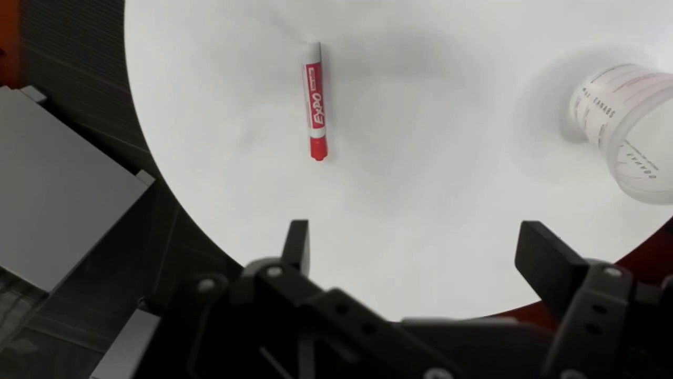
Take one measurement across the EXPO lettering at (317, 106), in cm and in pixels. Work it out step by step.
Actual span ≈ 3.2 cm
Opposite edges: (316, 92), (319, 124)
Span in pixels = √((319 − 316)² + (124 − 92)²) = 32 px
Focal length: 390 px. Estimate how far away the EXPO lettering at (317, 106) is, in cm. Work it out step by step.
Distance = focal length × actual span ÷ span in pixels = 390 × 3.2 ÷ 32 = 39.0 cm
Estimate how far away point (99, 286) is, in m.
1.696
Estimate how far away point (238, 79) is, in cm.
39.9
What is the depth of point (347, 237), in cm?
49.9
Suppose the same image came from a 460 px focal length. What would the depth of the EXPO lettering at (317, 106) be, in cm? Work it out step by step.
Distance = focal length × actual span ÷ span in pixels = 460 × 3.2 ÷ 32 = 46.0 cm
